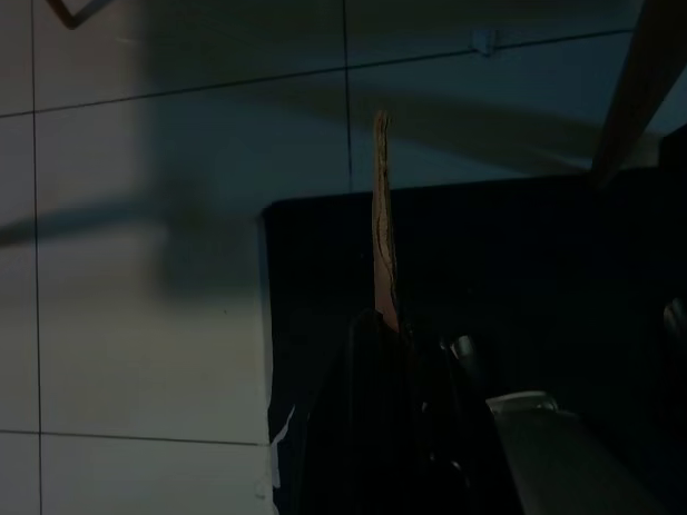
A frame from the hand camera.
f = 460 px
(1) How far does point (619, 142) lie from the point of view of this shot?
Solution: about 18.7 inches
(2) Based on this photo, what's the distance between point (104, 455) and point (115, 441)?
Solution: about 1.5 inches
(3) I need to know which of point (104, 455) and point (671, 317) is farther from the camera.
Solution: point (104, 455)
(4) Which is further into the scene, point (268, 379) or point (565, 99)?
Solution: point (268, 379)
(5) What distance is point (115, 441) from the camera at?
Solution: about 32.0 inches
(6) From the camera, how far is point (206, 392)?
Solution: about 30.0 inches
